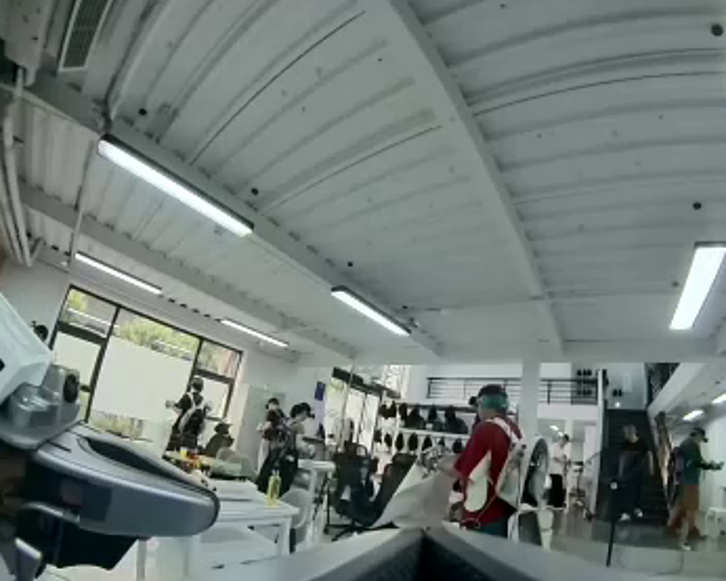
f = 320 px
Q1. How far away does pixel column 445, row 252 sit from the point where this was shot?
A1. The camera is 109.4 in from pixel column 445, row 252.

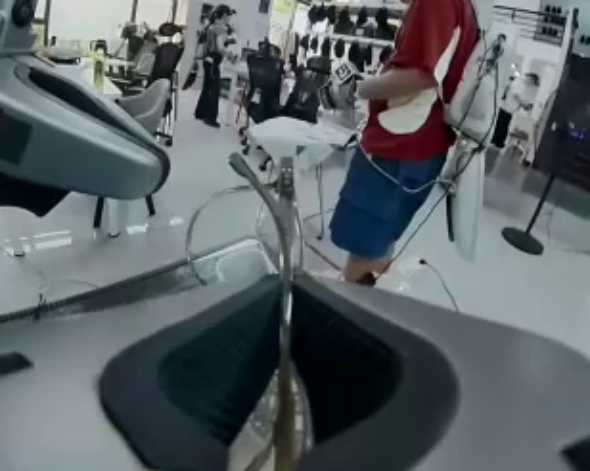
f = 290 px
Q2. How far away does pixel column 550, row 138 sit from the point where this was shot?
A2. The camera is 127.0 in from pixel column 550, row 138.

